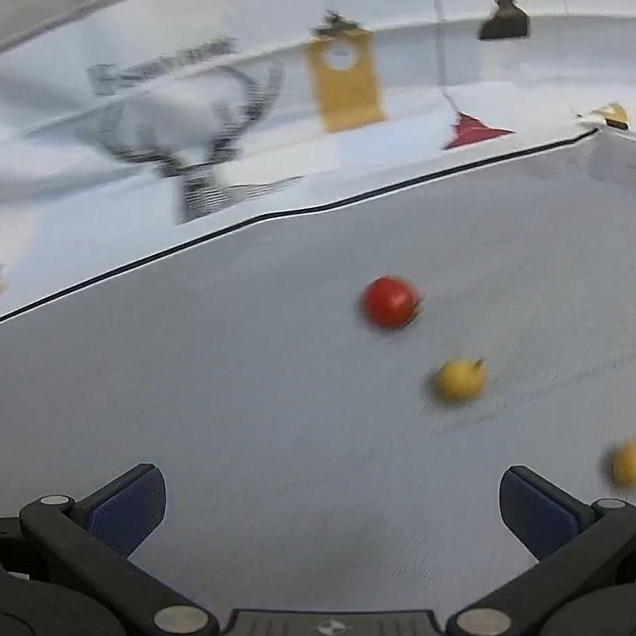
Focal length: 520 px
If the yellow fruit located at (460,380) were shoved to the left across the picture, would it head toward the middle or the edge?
the middle
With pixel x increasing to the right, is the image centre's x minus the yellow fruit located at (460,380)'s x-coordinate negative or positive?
negative
